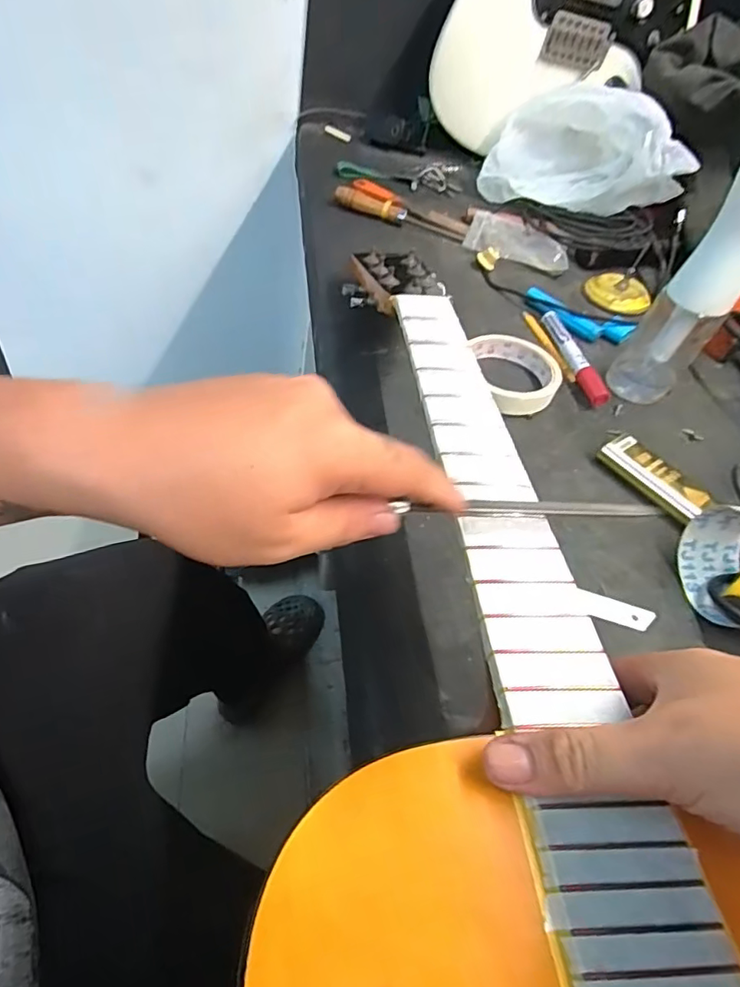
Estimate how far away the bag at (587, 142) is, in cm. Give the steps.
Edge pixels: (493, 143), (699, 167)
Physical size ≈ 25.1 cm
Size in the image = √((699 - 493)² + (167 - 143)²) = 207 px
Focal length ≈ 540 px
Distance from the camera = focal length × physical size / size in the image = 540 × 25.1 / 207 = 65.5 cm
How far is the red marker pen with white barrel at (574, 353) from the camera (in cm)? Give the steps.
Edge pixels: (544, 311), (605, 404)
Physical size ≈ 10.8 cm
Size in the image = √((605 - 544)² + (404 - 311)²) = 111 px
Distance from the camera = focal length × physical size / size in the image = 540 × 10.8 / 111 = 52.5 cm
